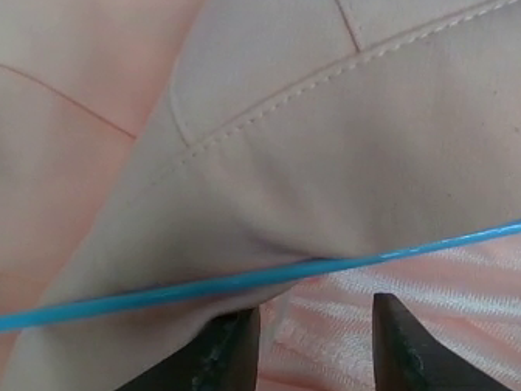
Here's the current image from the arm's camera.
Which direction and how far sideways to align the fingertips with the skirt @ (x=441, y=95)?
Right: 2.2 cm.
